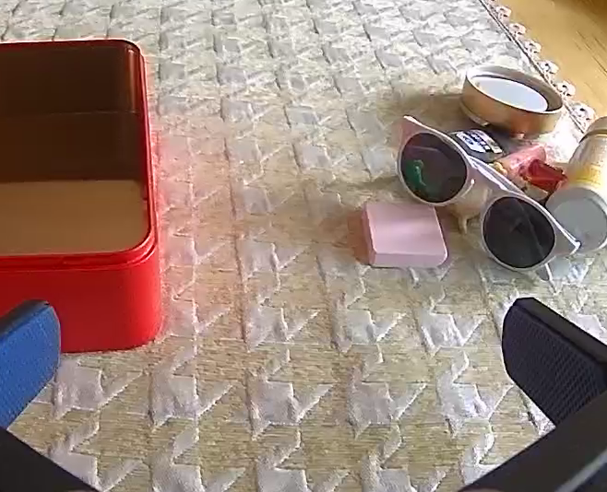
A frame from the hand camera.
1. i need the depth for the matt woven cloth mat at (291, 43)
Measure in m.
about 0.536 meters
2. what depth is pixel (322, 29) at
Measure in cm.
about 55.9 centimeters
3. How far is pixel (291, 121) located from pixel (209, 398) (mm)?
about 221 millimeters
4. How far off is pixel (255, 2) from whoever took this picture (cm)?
about 58.0 centimeters
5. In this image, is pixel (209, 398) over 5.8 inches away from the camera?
yes
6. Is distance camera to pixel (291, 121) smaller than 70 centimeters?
yes
